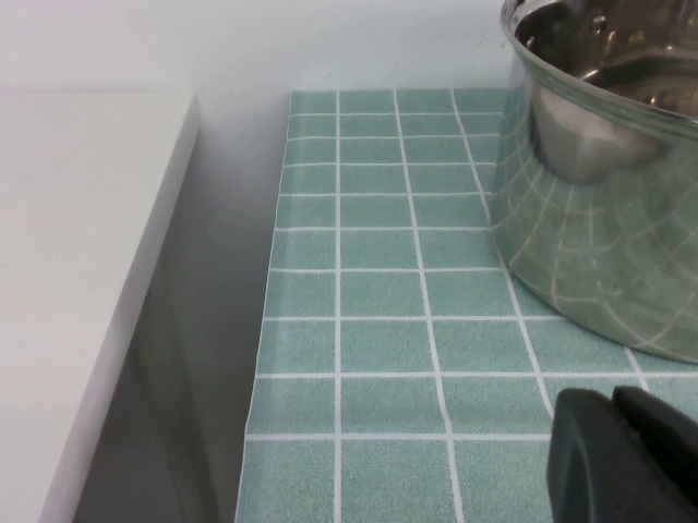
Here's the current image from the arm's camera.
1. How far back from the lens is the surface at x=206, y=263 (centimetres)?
I'd say 68 cm.
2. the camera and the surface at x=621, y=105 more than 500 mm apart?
No
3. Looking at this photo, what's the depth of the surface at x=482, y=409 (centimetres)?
30 cm.
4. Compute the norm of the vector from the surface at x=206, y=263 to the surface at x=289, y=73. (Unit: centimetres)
About 22 cm.
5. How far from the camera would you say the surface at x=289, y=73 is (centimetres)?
56 cm or so.
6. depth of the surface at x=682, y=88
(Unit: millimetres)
About 431 mm.
